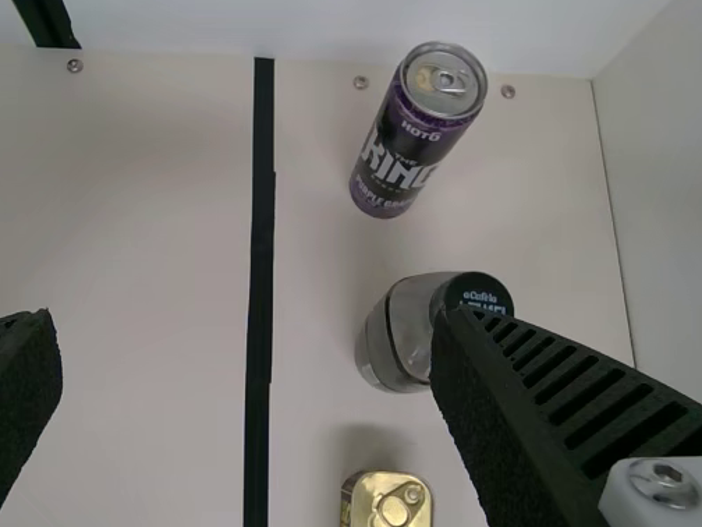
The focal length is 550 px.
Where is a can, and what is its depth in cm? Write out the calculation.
Position in the image: (433, 99)
Edge pixels: (382, 106), (446, 153)
Apparent size = √((446 - 382)² + (153 - 106)²) = 79 px
Real size ≈ 5.1 cm
Depth = focal length · real size / apparent size = 550 · 5.1 / 79 = 35.5 cm
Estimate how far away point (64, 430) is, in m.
0.40
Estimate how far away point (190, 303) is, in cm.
43.3
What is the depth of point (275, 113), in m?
0.48
